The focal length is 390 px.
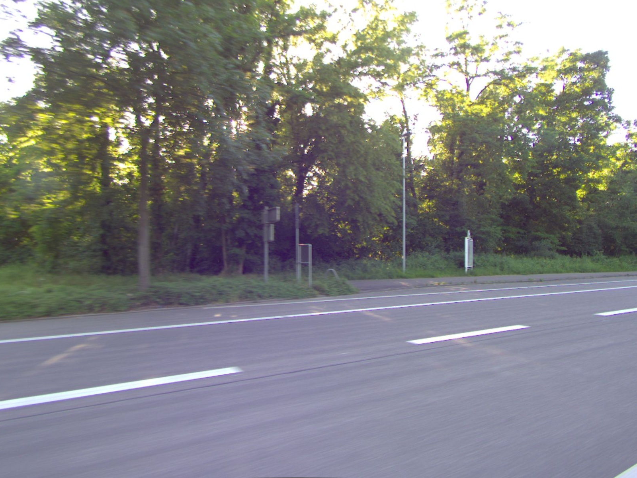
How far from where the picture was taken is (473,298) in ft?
40.6

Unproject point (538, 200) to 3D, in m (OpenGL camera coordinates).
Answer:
(20.49, 3.39, -37.55)

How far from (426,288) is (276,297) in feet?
22.9

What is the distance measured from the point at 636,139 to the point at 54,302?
5576 centimetres

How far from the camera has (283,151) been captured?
1121 centimetres

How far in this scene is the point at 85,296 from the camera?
402 inches

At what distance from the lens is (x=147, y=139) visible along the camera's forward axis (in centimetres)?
929

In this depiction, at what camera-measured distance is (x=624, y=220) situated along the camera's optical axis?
38256 millimetres

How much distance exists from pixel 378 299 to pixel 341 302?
141 centimetres

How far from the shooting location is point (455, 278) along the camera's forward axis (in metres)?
21.4

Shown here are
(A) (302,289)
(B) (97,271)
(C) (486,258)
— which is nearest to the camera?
(A) (302,289)

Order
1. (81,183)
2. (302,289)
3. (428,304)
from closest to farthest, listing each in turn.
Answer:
(81,183)
(428,304)
(302,289)

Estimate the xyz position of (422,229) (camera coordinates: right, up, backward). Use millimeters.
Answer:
(8750, 801, -33598)

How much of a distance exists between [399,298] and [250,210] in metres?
10.2

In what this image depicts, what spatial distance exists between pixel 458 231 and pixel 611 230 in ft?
56.7

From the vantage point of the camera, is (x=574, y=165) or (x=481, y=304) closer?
(x=481, y=304)

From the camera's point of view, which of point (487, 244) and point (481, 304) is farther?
point (487, 244)

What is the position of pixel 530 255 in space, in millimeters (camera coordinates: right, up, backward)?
(18396, -1335, -34930)

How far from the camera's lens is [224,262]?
20552 millimetres

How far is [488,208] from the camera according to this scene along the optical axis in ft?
116

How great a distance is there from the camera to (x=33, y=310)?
922 centimetres

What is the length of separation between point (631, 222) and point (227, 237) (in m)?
37.8

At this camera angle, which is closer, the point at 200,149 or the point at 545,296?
the point at 200,149
